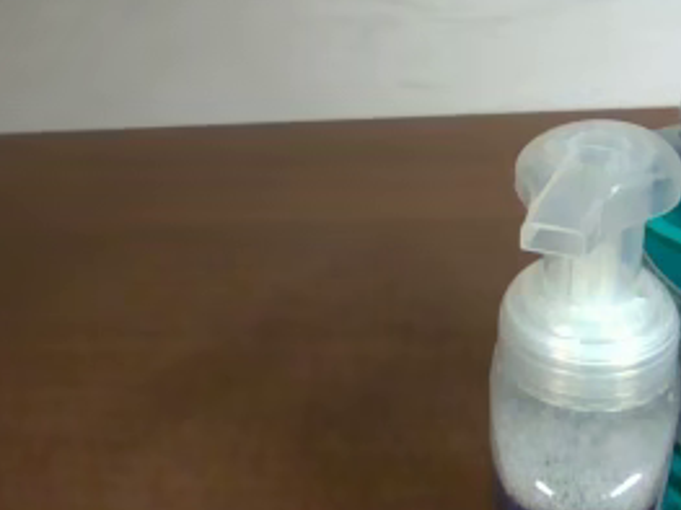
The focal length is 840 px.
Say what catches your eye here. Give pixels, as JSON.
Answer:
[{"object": "clear pump bottle", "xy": [586, 436]}]

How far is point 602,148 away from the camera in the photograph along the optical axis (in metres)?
0.20

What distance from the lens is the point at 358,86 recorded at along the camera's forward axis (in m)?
0.63

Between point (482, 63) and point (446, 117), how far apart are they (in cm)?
4.7

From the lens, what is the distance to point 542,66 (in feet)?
1.99

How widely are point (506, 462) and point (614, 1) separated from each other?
45.3 cm

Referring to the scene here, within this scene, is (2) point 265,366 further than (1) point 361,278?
No

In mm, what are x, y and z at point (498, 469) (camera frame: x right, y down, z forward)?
(39, 53, 215)

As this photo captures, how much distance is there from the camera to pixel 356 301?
0.44m

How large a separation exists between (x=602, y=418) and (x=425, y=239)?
0.967 feet

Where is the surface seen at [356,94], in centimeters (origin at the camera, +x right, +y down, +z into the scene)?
(1.1, -12.2, 63.5)

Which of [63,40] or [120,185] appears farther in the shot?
[63,40]

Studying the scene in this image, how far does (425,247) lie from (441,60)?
19.5 centimetres

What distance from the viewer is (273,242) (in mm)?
497

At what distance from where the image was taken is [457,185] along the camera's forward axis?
537mm

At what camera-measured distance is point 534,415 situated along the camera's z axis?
0.20 metres

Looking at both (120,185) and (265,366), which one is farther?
(120,185)

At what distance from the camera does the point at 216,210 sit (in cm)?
53.5
